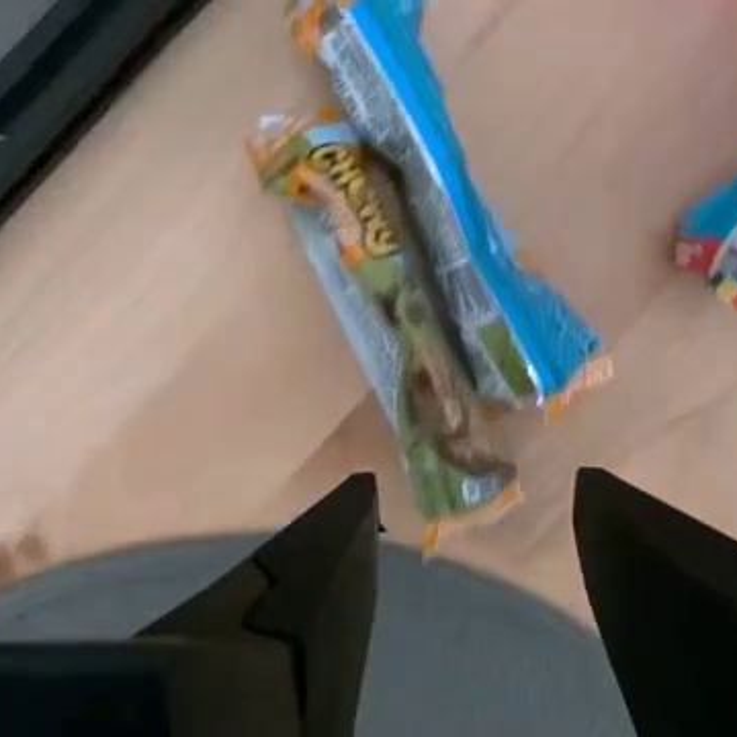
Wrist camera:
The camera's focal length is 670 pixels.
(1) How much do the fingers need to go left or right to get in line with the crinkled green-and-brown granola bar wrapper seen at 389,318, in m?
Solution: left by 0.017 m
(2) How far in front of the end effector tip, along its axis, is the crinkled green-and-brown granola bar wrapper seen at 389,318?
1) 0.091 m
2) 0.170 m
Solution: 1)
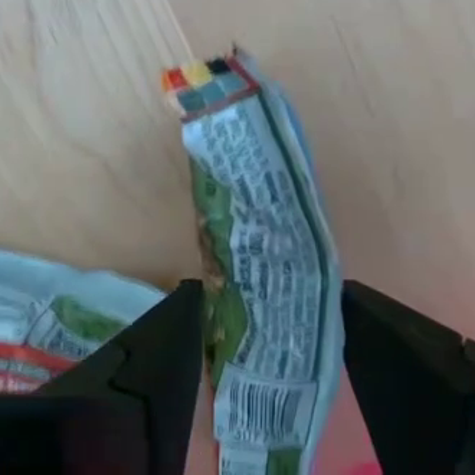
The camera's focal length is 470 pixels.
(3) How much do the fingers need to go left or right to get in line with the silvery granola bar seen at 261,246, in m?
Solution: left by 0.003 m
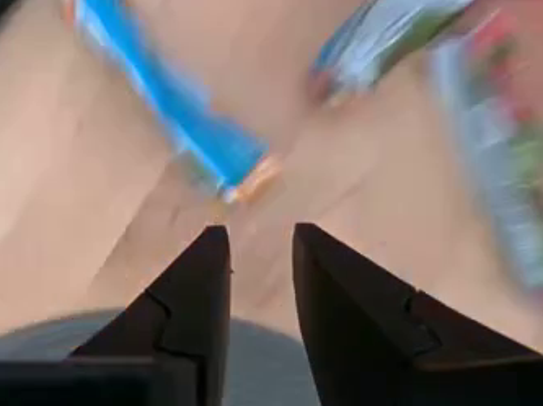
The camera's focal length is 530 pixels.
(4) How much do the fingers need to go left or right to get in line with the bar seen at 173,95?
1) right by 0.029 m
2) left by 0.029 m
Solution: 2)
